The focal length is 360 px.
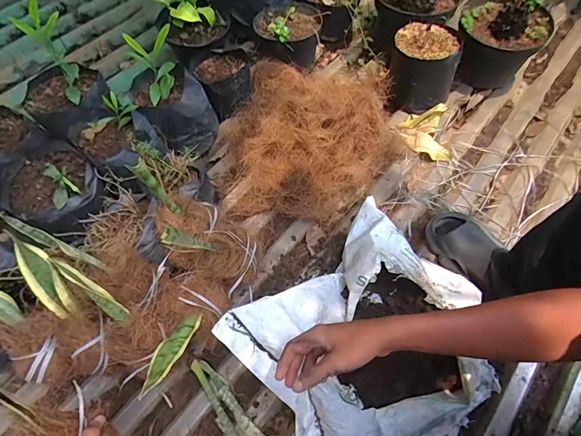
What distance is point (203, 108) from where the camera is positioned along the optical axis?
80.0 centimetres

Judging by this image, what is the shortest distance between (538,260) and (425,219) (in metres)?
0.268

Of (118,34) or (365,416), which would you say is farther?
(118,34)

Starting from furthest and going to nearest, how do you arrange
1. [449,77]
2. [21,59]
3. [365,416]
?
[21,59]
[449,77]
[365,416]

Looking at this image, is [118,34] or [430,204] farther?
[118,34]

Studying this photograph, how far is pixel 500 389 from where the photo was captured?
0.589m

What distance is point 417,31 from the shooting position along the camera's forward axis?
2.661 ft

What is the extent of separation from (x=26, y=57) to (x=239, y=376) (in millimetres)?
1035

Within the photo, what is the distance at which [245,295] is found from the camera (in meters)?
0.680

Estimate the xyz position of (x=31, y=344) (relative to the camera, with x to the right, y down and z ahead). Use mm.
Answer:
(-395, 194, 568)

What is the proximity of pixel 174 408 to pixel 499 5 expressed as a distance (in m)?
1.095

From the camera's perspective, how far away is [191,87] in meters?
0.794

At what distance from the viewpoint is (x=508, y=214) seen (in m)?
0.751

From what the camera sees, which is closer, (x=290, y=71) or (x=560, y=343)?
(x=560, y=343)

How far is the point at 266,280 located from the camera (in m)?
0.692

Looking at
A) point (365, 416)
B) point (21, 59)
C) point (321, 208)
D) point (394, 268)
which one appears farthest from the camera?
point (21, 59)

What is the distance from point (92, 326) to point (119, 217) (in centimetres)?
19.5

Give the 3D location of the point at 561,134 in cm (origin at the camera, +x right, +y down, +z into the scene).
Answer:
(67.3, -20.7, 85.8)

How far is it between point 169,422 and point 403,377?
15.45 inches

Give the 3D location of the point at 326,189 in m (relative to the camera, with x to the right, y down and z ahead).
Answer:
(0.075, -0.059, 0.736)

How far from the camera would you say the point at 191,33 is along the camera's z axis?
879 mm

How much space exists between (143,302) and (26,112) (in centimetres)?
46.4

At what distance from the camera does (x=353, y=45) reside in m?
1.011
